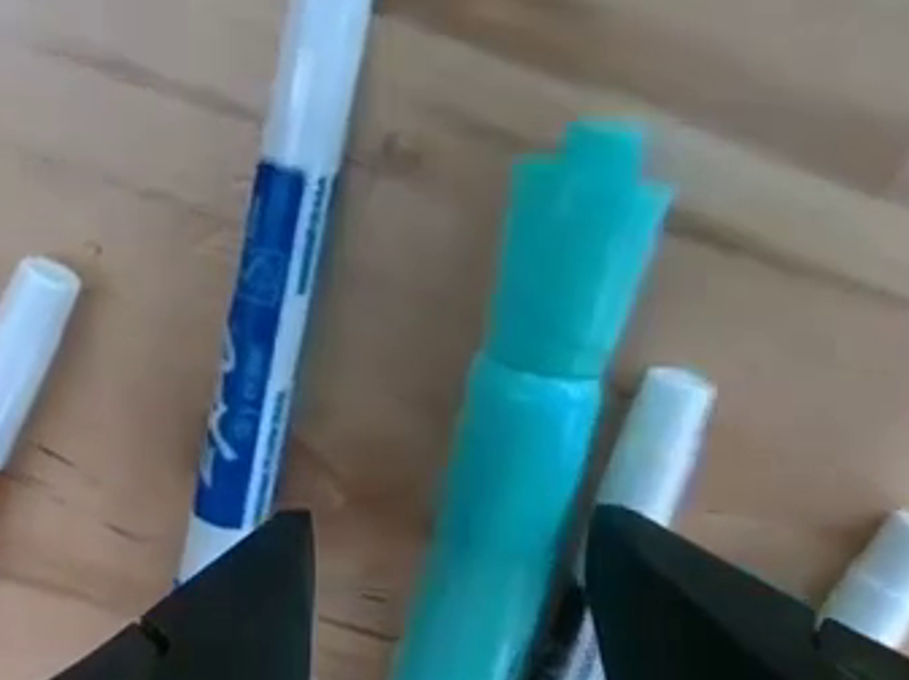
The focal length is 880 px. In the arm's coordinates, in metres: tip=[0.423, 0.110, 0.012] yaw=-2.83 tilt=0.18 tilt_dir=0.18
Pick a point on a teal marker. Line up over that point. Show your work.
Teal marker: at (503, 554)
Where the gripper would land: (463, 535)
Offset right in the picture ≈ 0.005 m
Offset up in the picture ≈ -0.002 m
Picture right, in the arm's axes = (cos(yaw), sin(yaw)) = (cos(-2.83), sin(-2.83)) = (-0.952, -0.307)
Picture up, in the arm's axes = (-sin(yaw), cos(yaw)) = (0.307, -0.952)
Move = offset right × picture right + offset up × picture up = 0.005 × (-0.952, -0.307) + (-0.002) × (0.307, -0.952) = (-0.005, 0.000) m
New position = tip + move = (0.423, 0.110) + (-0.005, 0.000) = (0.418, 0.110) m
Length of the move = √((-0.005)² + 0.000²) = 0.005 m
Already lined up (within 0.02 m)? 0.005 < 0.02, so yes
